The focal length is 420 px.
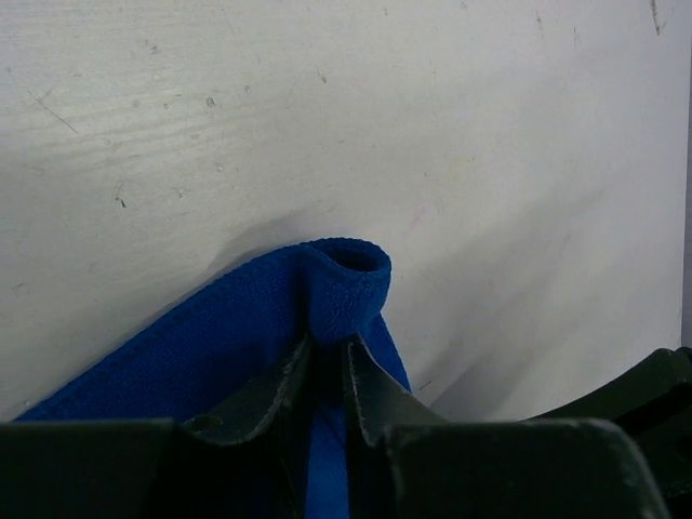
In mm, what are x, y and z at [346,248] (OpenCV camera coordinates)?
(-2, -5, 145)

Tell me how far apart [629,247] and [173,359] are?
0.368 m

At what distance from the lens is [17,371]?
0.352 ft

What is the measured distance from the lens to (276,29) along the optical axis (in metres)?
0.139

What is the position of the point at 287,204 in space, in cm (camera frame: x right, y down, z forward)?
(-2.3, -2.1, 14.9)

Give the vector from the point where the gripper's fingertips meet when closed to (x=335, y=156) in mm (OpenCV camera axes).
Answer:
(2, -65, 11)

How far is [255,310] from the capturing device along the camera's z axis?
0.138 metres

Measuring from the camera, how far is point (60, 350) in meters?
0.113

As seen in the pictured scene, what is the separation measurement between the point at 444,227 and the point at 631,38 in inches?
9.50

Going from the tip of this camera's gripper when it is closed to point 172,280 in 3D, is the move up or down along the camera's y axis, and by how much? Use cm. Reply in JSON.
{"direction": "up", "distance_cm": 1.9}

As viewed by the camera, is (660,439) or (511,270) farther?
(511,270)

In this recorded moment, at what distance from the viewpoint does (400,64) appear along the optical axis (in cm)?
17.4

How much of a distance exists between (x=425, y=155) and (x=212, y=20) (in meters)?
0.101

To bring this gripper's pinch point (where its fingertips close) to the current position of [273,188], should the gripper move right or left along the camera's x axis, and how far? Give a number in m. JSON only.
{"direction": "left", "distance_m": 0.019}

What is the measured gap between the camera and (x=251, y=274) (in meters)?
0.134

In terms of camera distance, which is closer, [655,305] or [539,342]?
[539,342]

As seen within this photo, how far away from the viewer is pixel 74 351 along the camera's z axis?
115 millimetres

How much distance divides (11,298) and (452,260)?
171 millimetres

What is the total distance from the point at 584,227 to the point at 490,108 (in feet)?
0.441

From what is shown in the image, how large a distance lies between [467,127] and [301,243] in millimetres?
109

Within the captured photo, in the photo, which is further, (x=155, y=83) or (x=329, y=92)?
(x=329, y=92)

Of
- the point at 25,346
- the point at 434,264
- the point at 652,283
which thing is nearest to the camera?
the point at 25,346

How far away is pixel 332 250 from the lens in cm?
14.5

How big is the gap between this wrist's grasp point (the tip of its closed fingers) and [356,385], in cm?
5.6

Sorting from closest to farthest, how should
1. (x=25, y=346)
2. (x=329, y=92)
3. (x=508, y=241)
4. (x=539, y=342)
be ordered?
(x=25, y=346) < (x=329, y=92) < (x=508, y=241) < (x=539, y=342)

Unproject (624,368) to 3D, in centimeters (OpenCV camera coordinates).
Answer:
(24.7, 9.6, 38.0)

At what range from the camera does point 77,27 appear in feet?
0.349
